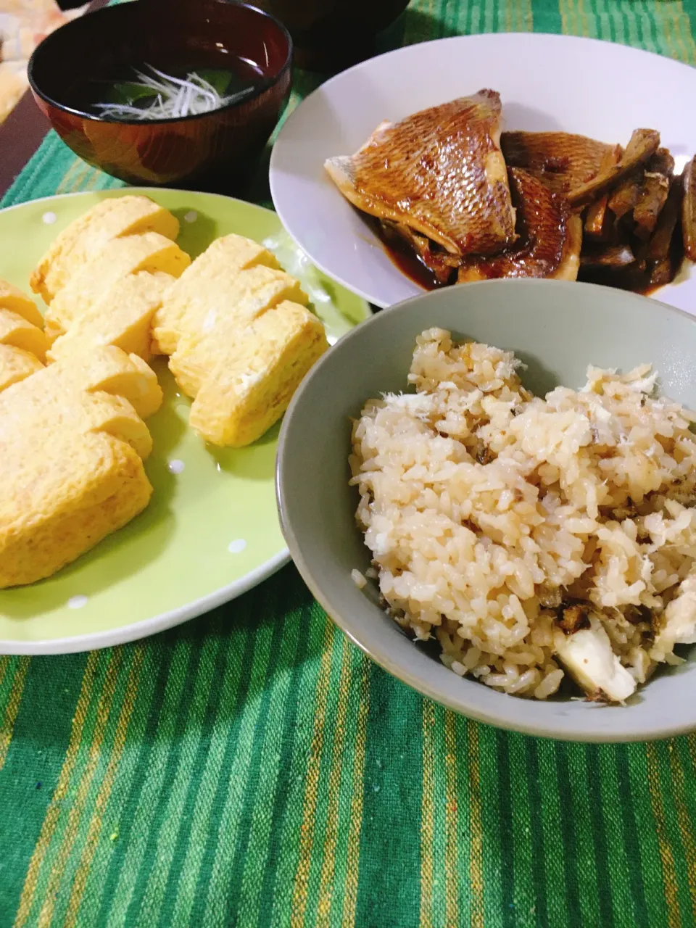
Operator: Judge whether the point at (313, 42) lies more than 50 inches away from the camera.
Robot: No
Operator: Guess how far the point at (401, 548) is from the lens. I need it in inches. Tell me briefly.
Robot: It's 10.7 inches away.
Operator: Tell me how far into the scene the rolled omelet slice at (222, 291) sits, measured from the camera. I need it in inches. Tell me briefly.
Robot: About 14.0 inches.
